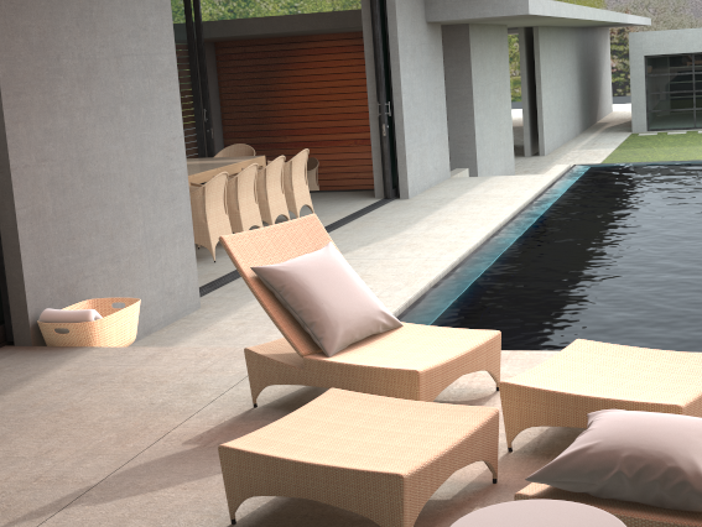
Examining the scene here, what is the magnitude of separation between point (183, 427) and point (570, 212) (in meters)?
8.18

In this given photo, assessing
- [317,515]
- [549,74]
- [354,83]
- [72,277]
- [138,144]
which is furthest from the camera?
[549,74]

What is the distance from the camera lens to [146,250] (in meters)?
8.18

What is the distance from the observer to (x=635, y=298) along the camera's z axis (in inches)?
319

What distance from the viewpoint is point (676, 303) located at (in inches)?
309

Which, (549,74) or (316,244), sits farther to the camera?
(549,74)

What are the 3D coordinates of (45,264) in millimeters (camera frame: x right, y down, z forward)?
(-1907, -1, 7016)

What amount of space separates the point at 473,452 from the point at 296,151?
636 inches

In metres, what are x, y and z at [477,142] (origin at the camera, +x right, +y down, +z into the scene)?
(2.15, -2.05, 18.43)

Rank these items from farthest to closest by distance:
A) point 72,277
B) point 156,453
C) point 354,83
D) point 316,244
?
point 354,83 → point 72,277 → point 316,244 → point 156,453

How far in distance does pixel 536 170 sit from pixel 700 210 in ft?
34.1

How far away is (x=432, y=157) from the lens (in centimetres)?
1572

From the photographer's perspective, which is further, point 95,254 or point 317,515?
point 95,254

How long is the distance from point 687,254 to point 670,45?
21.3 m

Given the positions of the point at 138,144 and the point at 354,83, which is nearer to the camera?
the point at 138,144

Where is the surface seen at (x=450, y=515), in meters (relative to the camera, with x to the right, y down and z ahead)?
(0.35, 0.89, 3.90)

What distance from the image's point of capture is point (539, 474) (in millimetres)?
3254

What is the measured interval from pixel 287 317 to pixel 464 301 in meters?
3.50

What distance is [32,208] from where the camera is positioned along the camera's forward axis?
6896 mm

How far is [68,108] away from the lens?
725cm

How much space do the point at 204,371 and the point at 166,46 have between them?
3390 mm

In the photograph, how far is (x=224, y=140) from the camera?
66.3 feet

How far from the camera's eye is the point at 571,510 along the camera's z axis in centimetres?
291
